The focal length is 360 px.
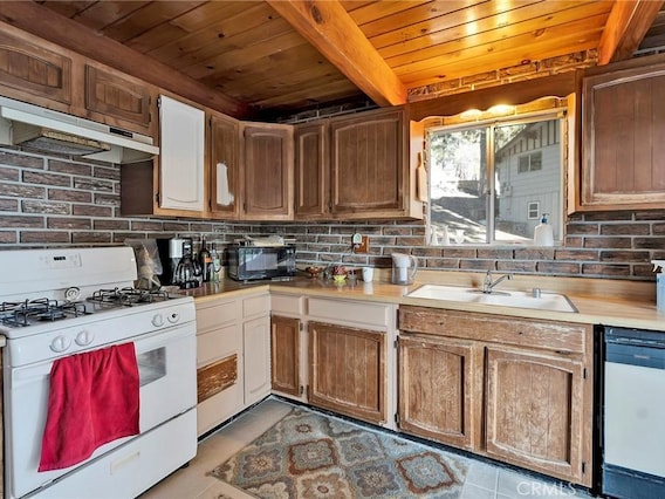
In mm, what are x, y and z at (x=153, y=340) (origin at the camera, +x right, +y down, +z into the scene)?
(-832, 422, 1650)

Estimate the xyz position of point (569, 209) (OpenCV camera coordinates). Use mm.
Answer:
(1392, -238, 2119)

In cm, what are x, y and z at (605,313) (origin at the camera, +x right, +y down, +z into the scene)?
(125, 29, 166)

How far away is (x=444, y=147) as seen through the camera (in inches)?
106

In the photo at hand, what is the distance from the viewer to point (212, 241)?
9.50ft

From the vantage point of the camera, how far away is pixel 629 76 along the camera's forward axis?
1.82m

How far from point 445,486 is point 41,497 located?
170cm

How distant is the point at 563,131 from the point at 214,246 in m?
2.61

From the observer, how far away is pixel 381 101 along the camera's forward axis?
2.44 metres

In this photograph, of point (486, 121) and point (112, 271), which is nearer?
point (112, 271)

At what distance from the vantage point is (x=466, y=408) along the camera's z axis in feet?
6.34

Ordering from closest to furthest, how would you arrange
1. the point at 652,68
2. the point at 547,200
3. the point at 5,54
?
the point at 5,54 → the point at 652,68 → the point at 547,200

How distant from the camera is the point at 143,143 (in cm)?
193

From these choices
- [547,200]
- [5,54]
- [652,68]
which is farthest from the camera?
[547,200]

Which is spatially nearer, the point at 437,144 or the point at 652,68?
the point at 652,68

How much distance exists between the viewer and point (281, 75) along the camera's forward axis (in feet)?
8.24

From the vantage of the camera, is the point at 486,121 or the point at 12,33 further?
the point at 486,121

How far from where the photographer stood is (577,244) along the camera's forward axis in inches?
86.0

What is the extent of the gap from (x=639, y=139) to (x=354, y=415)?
2.18 meters

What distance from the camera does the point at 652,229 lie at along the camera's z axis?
2007mm

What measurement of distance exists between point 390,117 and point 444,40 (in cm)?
54

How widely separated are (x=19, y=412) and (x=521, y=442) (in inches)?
85.3

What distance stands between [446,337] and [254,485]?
48.6 inches
